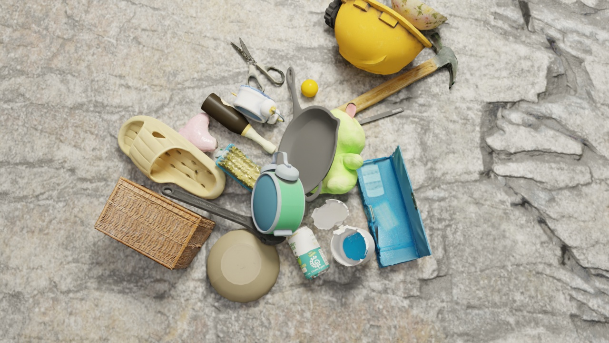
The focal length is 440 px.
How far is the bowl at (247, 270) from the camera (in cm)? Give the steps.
Edges: (243, 229), (243, 302)
Real span across the line of sight ≈ 14.9 cm
Apparent span = 302 − 229 = 73 px
Distance = focal length × real span / apparent span = 440 × 14.9 / 73 = 89.8 cm
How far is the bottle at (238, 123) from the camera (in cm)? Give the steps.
Edges: (204, 99), (275, 151)
Real span across the line of sight ≈ 19.2 cm
Apparent span = √((275 − 204)² + (151 − 99)²) = 88 px
Distance = focal length × real span / apparent span = 440 × 19.2 / 88 = 96.0 cm
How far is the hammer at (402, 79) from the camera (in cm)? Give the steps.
Edges: (340, 109), (437, 32)
Real span across the line of sight ≈ 28.8 cm
Apparent span = √((437 − 340)² + (109 − 32)²) = 124 px
Distance = focal length × real span / apparent span = 440 × 28.8 / 124 = 102.2 cm
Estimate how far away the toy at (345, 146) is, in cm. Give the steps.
Edges: (352, 104), (341, 194)
Real span across the line of sight ≈ 19.1 cm
Apparent span = √((352 − 341)² + (194 − 104)²) = 91 px
Distance = focal length × real span / apparent span = 440 × 19.1 / 91 = 92.4 cm
